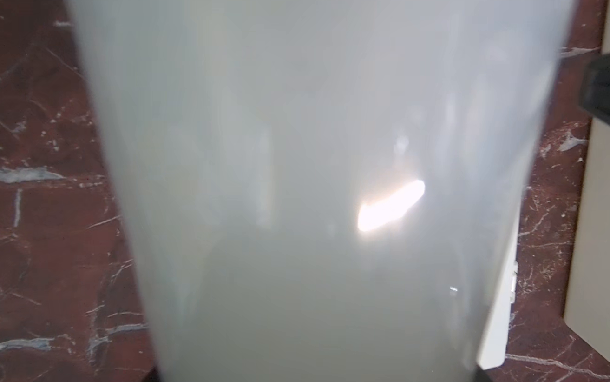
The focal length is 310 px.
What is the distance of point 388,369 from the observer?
0.075 metres

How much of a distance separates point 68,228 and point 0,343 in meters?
0.084

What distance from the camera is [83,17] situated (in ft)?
0.477

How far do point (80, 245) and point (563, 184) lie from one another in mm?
337

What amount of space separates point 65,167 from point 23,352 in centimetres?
11.9

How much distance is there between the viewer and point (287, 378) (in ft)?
0.241

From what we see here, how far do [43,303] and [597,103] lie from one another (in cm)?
28.7

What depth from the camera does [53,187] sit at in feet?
0.599

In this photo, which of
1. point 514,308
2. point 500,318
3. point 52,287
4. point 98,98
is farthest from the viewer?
point 514,308

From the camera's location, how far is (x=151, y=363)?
8.92 inches

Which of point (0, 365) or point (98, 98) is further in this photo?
point (0, 365)

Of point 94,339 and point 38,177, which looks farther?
point 94,339

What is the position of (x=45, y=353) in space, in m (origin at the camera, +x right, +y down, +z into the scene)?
(-0.164, 0.095, 0.214)

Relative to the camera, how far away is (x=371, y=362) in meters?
0.077

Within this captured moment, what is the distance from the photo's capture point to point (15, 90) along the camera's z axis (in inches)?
6.49

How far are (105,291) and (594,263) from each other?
344 mm

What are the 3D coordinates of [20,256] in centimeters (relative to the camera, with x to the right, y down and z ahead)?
(-16.6, 3.4, 19.2)

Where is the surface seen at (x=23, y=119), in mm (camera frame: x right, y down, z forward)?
(-151, -37, 170)

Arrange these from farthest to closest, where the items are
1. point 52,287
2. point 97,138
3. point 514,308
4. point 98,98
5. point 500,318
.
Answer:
1. point 514,308
2. point 500,318
3. point 52,287
4. point 97,138
5. point 98,98

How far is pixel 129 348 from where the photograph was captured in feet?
0.725

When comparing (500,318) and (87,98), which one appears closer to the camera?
(87,98)

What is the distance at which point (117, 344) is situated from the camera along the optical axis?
21.9 centimetres

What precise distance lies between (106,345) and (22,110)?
14.4 cm
